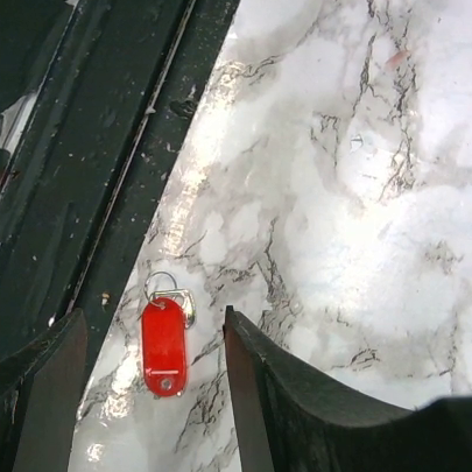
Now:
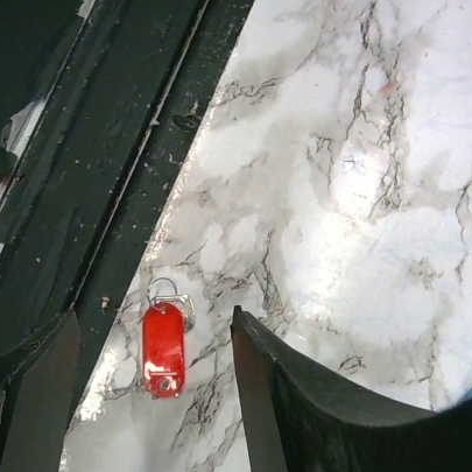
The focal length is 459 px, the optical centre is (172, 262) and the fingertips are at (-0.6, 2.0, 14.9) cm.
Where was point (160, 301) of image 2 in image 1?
[159, 296]
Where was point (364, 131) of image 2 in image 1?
[372, 106]
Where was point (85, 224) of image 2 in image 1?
[81, 219]
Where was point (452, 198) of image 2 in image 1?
out of view
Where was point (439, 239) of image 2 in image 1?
[459, 220]
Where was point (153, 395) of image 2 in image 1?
[154, 395]
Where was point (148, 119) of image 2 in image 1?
[143, 107]
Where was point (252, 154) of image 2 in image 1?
[252, 138]
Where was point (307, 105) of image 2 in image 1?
[309, 82]
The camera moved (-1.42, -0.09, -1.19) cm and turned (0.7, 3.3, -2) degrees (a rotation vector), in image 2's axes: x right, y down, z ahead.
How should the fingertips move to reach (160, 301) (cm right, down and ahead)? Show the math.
In image 1: (159, 296)
Lens distortion: small
Corrected for the turn = (159, 296) rotated by (-0.7, -3.3, 2) degrees = (131, 301)
Shift in x = 131 - 160 = -29 px
Pixels from centre = 131 - 172 = -41 px
Depth = (focal length × move right - pixels from centre × move ahead) / shift = (459 × (-1.42) - (-41) × (-1.19)) / (-29) = (-651.78 - 48.79) / (-29) = -700.57 / (-29) = 24.2 cm
Right of the camera = (x - centre x) × depth / focal length = (160 - 172) × 24.2 / 459 = -0.6 cm
Down from the camera = (y - centre y) × depth / focal length = (301 - 262) × 24.2 / 459 = 2.1 cm
Offset = (right, down, depth) - fingertips = (-0.6, 2.1, 24.2) - (-0.6, 2.0, 14.9) = (0.0, 0.1, 9.3) cm
Between the fingers? no
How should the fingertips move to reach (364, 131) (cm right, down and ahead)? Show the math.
In image 1: (372, 106)
Lens distortion: small
Corrected for the turn = (372, 106) rotated by (-0.7, -3.3, 2) degrees = (346, 122)
Shift in x = 346 - 364 = -18 px
Pixels from centre = 346 - 172 = 174 px
Depth = (focal length × move right - pixels from centre × move ahead) / shift = (459 × (-1.42) - 174 × (-1.19)) / (-18) = (-651.78 - (-207.06)) / (-18) = -444.72 / (-18) = 24.7 cm
Right of the camera = (x - centre x) × depth / focal length = (364 - 172) × 24.7 / 459 = 10.3 cm
Down from the camera = (y - centre y) × depth / focal length = (131 - 262) × 24.7 / 459 = -7.0 cm
Offset = (right, down, depth) - fingertips = (10.3, -7.0, 24.7) - (-0.6, 2.0, 14.9) = (10.9, -9.0, 9.8) cm
Between the fingers? no
